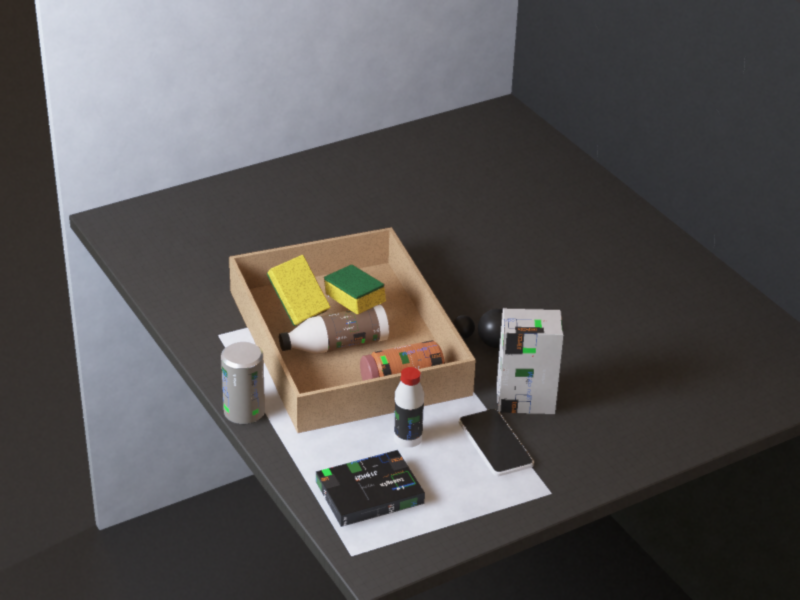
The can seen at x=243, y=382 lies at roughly 2.55 m from the camera.
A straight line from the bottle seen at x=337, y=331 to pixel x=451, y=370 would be 0.22 m long.
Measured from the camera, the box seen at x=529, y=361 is 2.59 m away.
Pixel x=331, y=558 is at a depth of 2.38 m.
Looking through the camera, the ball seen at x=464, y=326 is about 2.78 m away.
